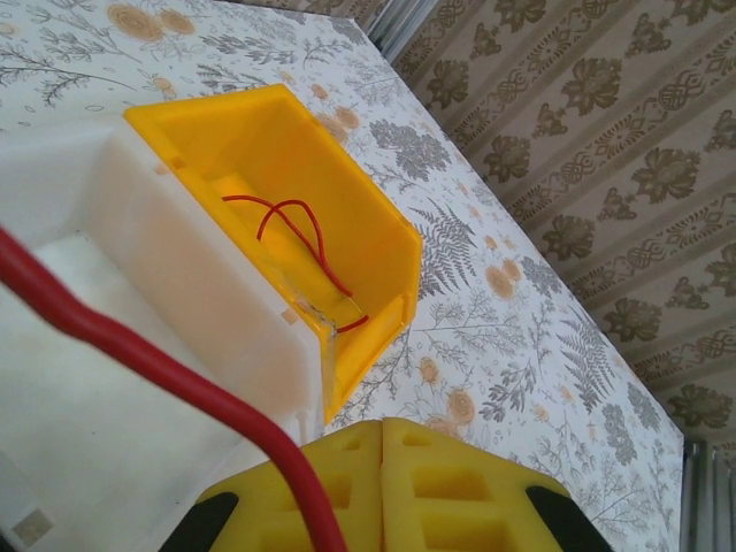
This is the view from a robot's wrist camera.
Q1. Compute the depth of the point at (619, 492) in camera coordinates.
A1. Approx. 0.417 m

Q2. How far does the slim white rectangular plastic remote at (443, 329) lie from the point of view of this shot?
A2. Can't see any slim white rectangular plastic remote

